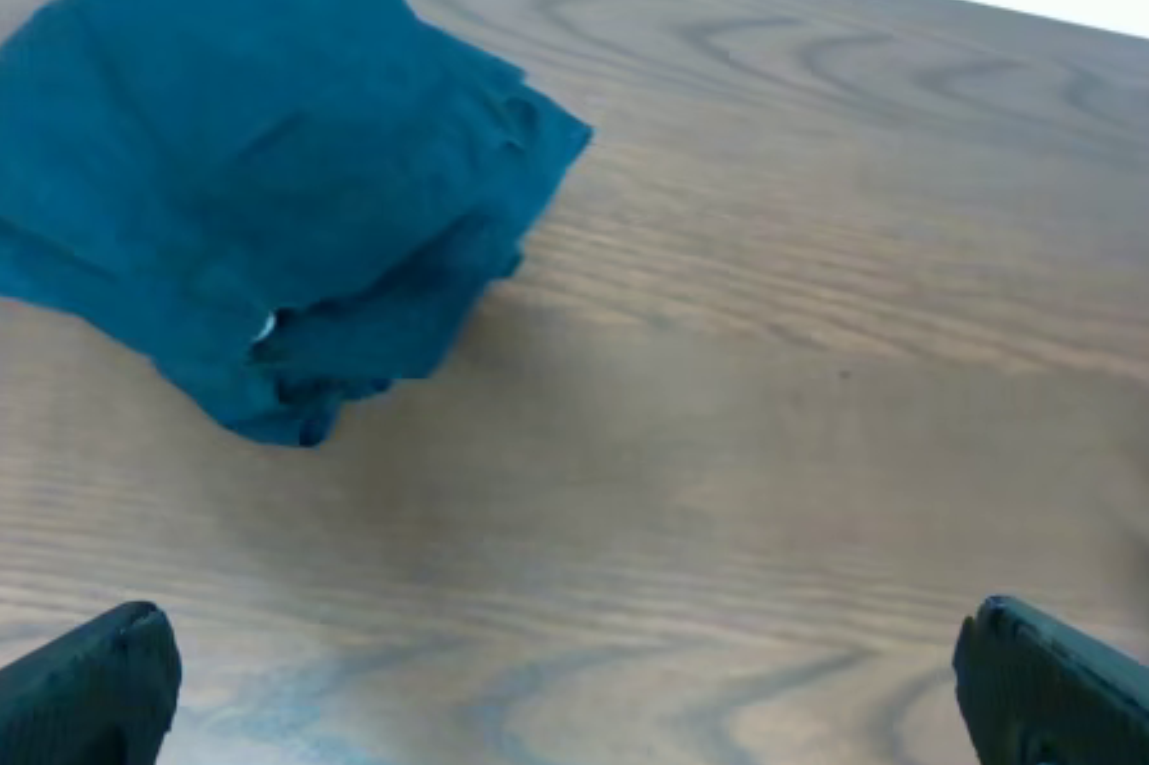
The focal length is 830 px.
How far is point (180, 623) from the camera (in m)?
0.382
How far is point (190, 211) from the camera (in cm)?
38.3
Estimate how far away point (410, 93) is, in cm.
44.1
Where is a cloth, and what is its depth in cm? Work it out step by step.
Pixel: (234, 157)
Opposite edges: (37, 13), (442, 358)
Size in pixels = sqrt((442 - 37)^2 + (358 - 13)^2) = 532 px
Physical size ≈ 25.5 cm
Distance from the camera = focal length * physical size / size in pixels = 830 * 25.5 / 532 = 39.8 cm
